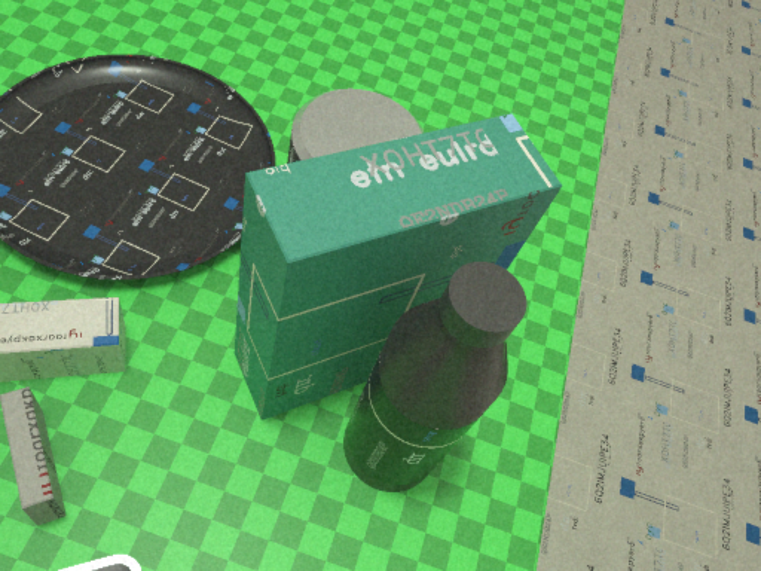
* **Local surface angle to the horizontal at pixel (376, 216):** 0°
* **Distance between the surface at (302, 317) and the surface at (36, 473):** 14.5 centimetres
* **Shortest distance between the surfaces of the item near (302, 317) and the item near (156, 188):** 5.7 centimetres
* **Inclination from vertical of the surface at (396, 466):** 0°
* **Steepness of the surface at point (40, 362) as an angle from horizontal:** 90°
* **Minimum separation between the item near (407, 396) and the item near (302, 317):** 1.3 centimetres
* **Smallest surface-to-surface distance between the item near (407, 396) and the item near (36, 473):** 14.3 centimetres
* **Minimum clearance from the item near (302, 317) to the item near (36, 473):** 10.4 centimetres
